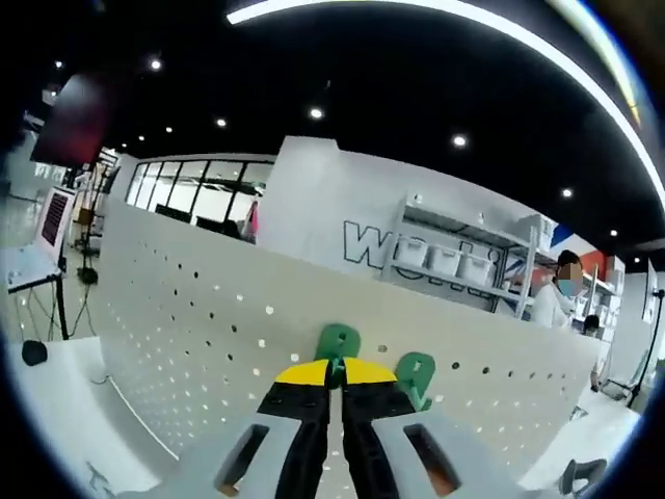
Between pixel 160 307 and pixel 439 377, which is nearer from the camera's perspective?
pixel 439 377

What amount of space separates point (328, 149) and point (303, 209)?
2.828 feet

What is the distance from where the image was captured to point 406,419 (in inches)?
2.27

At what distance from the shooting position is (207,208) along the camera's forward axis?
143.32 inches

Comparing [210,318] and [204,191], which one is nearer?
[210,318]

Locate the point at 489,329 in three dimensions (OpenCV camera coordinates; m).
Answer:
(0.097, 0.045, 0.108)

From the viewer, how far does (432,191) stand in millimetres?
2442

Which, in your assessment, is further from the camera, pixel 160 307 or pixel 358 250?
pixel 358 250

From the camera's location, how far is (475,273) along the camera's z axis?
1.793 meters

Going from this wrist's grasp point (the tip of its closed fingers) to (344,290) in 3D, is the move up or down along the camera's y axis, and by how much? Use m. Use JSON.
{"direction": "up", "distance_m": 0.036}

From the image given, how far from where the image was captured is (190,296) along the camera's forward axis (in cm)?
15.4

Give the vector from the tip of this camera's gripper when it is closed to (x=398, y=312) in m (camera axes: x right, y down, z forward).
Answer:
(0.025, -0.023, -0.006)

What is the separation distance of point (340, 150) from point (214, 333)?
9.683 feet

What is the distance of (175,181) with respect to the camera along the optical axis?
12.772 feet

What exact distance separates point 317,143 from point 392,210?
1295 millimetres

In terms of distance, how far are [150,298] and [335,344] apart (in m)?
0.203

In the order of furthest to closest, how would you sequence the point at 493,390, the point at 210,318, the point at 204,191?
1. the point at 204,191
2. the point at 210,318
3. the point at 493,390

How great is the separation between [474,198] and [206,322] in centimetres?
299.7

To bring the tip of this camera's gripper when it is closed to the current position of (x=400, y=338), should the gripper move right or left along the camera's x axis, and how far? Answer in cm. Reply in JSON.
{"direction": "right", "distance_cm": 2.7}

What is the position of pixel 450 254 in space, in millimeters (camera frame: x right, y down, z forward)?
(1066, -30, 1855)

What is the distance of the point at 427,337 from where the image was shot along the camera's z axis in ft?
0.383

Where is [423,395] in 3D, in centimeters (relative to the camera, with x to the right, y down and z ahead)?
(5.6, 8.9, 11.3)

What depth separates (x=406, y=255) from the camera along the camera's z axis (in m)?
1.968

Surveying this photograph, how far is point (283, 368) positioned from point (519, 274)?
294.7 centimetres

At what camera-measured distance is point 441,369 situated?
0.113 meters

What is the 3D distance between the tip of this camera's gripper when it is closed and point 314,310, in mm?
34

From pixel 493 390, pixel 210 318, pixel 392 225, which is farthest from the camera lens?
pixel 392 225
